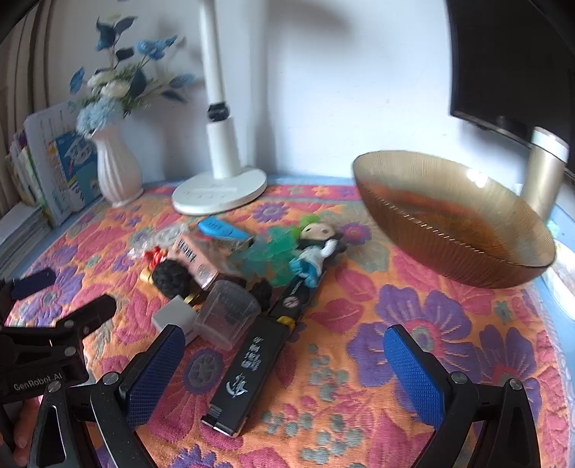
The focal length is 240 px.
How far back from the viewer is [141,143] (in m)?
0.433

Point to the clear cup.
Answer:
[227,313]

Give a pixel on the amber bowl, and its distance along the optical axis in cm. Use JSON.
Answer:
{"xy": [453, 224], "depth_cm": 26.5}

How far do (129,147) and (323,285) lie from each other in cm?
53.9

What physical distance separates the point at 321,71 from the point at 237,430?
442 mm

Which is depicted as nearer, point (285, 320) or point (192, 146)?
point (285, 320)

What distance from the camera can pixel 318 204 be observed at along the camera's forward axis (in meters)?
0.312

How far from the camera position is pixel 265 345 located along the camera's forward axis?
0.446ft

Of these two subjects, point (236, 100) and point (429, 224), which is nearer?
point (429, 224)

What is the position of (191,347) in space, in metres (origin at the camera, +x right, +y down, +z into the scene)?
(-0.071, 0.082, 0.149)

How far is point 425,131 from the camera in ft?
1.085

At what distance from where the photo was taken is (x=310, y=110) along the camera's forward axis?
359mm

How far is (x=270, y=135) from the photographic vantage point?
1.316 feet

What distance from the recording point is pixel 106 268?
223mm

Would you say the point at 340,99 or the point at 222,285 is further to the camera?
the point at 340,99

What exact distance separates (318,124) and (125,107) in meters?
0.340

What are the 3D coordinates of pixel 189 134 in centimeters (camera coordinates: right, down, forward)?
(-18.6, -19.7, 40.2)

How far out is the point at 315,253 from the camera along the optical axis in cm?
18.5

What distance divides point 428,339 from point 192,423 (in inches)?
6.81
